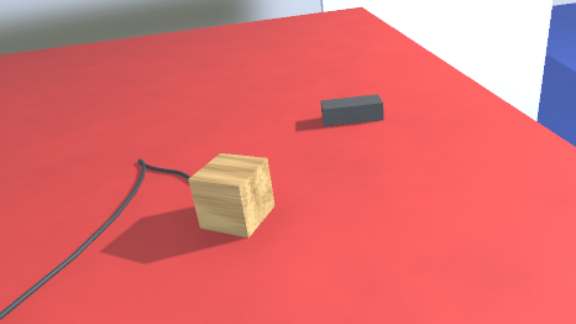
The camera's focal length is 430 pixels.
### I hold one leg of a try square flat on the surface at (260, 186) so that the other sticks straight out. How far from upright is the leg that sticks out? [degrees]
90 deg

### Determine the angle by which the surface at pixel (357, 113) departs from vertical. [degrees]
0 deg

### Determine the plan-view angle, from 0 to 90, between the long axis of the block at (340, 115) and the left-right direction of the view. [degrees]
0 deg

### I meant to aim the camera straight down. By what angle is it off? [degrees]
63 deg

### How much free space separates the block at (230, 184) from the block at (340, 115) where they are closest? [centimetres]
13.9 centimetres

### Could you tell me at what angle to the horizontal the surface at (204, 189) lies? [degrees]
90 deg

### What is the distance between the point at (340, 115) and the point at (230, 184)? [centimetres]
18.5 centimetres

